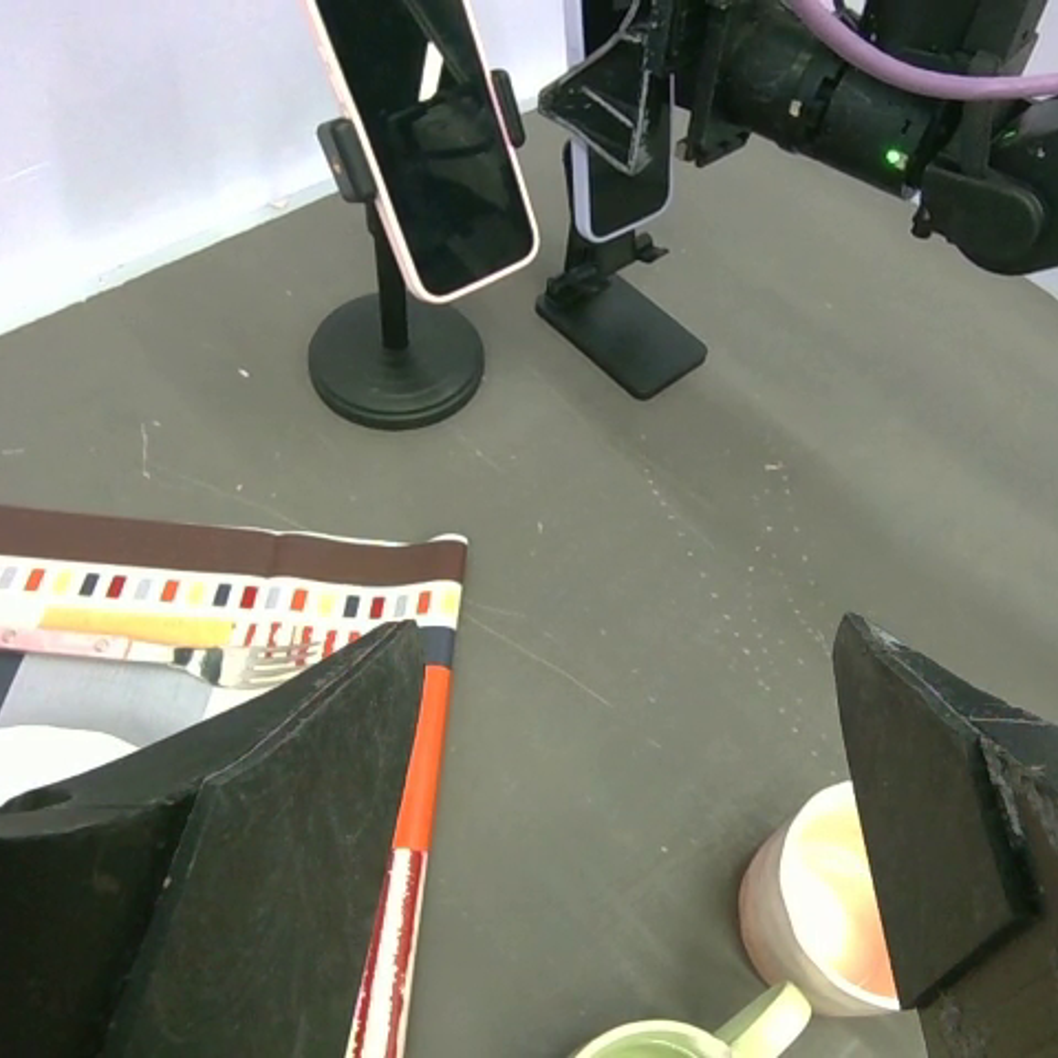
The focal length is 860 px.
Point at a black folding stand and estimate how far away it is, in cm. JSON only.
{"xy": [611, 320], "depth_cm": 61.3}
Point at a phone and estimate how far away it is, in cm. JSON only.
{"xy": [404, 65], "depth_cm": 38.0}
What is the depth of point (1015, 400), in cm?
63.4
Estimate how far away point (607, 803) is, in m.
0.436
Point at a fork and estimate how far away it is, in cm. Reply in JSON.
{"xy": [223, 666], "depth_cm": 44.4}
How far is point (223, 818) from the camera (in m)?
0.078
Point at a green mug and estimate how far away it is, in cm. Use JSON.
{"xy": [772, 1023], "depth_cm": 32.0}
